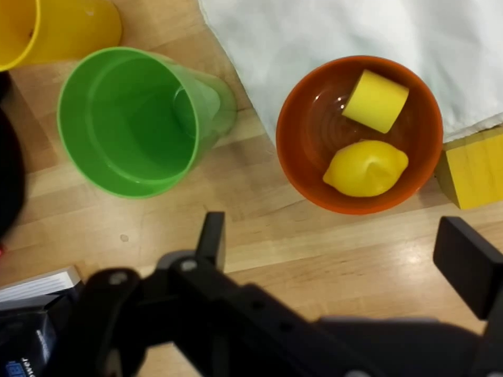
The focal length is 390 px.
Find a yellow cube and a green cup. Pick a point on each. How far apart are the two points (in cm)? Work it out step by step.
Yellow cube: at (489, 167), depth ≈ 29.1 cm
Green cup: at (140, 125), depth ≈ 30.5 cm
Gap in the image plane ≈ 27.0 cm
Depth gap = 30.5 − 29.1 = 1.4 cm
Distance = √(gap in the image plane² + depth gap²) = √(27.0² + 1.4²) = 27.0 cm
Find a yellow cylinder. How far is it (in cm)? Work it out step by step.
Location: (376, 101)
Edge pixels: (352, 91), (399, 113)
Apparent size = √((399 − 352)² + (113 − 91)²) = 52 px
Real size ≈ 3.7 cm
Depth = focal length × real size / apparent size = 390 × 3.7 / 52 = 27.8 cm
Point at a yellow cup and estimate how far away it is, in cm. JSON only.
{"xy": [70, 30], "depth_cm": 27.9}
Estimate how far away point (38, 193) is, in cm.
42.5
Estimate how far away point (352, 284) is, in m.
0.389
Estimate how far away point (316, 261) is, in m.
0.388
